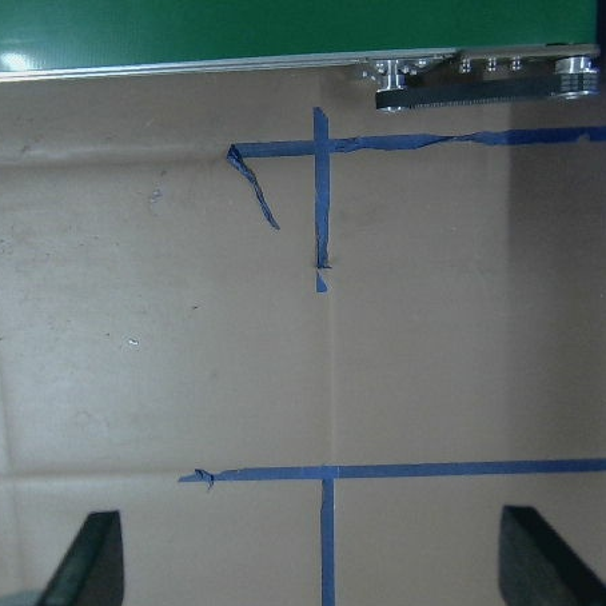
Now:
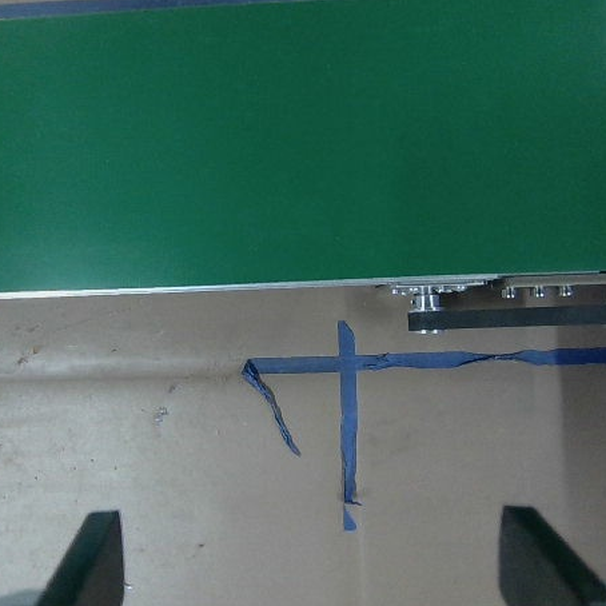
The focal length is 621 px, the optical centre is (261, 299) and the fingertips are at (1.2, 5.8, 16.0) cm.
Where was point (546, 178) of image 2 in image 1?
out of view
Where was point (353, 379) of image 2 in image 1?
[326, 161]
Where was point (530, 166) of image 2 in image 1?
out of view
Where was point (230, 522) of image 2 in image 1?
[219, 287]
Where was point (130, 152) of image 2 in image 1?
out of view
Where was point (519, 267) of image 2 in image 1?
[476, 40]
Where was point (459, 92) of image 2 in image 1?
out of view
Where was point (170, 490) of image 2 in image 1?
[166, 261]
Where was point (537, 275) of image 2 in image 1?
[491, 49]
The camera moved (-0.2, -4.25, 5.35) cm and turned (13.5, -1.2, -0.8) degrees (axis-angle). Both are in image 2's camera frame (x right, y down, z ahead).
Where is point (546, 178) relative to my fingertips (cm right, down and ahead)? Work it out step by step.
In image 1: out of view, so can't triangulate
Depth ≈ 31.9 cm
Right of the camera = (x - centre x) * depth / focal length = (546 - 261) * 31.9 / 621 = 14.6 cm
Down from the camera = (y - centre y) * depth / focal length = (178 - 299) * 31.9 / 621 = -6.2 cm
From the fingertips = (right, down, depth) - fingertips = (14.6, -6.2, 31.9) - (1.2, 5.8, 16.0) = (13.4, -12.0, 15.9) cm
Between the fingers? no
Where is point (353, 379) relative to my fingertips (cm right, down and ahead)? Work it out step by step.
In image 1: (326, 161)
Lens distortion: small
Corrected for the turn = (326, 161) rotated by (-13.5, 1.2, 0.8) degrees = (338, 310)
Shift in y = 310 - 379 = -69 px
Pixels from centre = 310 - 299 = 11 px
Depth = (focal length * move down - pixels from centre * move ahead) / shift = (621 * (-4.25) - 11 * 5.35) / (-69) = (-2639.25 - 58.85) / (-69) = -2698.1 / (-69) = 39.1 cm
Right of the camera = (x - centre x) * depth / focal length = (353 - 261) * 39.1 / 621 = 5.8 cm
Down from the camera = (y - centre y) * depth / focal length = (379 - 299) * 39.1 / 621 = 5.0 cm
From the fingertips = (right, down, depth) - fingertips = (5.8, 5.0, 39.1) - (1.2, 5.8, 16.0) = (4.6, -0.8, 23.1) cm
Between the fingers? no
